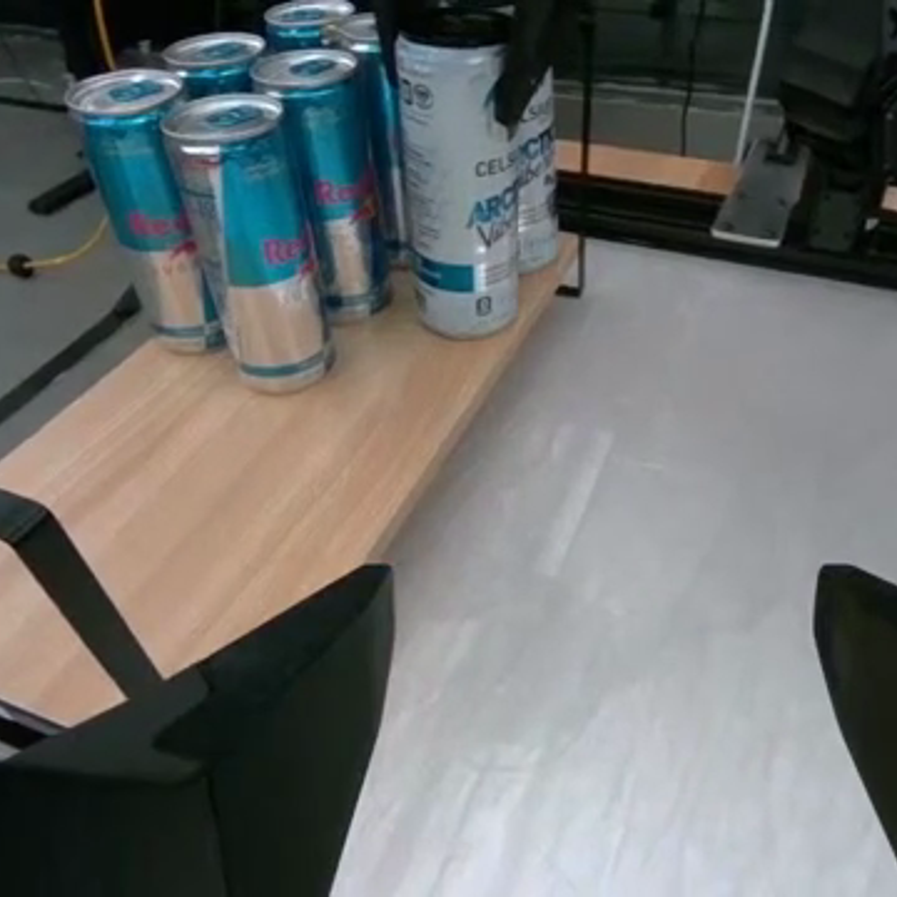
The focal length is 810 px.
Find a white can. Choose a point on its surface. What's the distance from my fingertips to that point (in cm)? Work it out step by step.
Where the fingertips would meet: at (600, 597), depth ~ 11.0 cm
White can: at (459, 165), depth ~ 37.9 cm
Forward = object depth - fingertip depth = 37.9 - 11.0 = 26.9 cm
Right of the fingertips ~ -4.1 cm
Down from the fingertips ~ -15.6 cm
Total distance = sqrt(forward**2 + right**2 + down**2) = sqrt(26.9**2 + (-4.1)**2 + (-15.6)**2) = 31.4 cm
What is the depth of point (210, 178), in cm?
34.1
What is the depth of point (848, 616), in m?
0.096
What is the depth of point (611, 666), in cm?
34.7
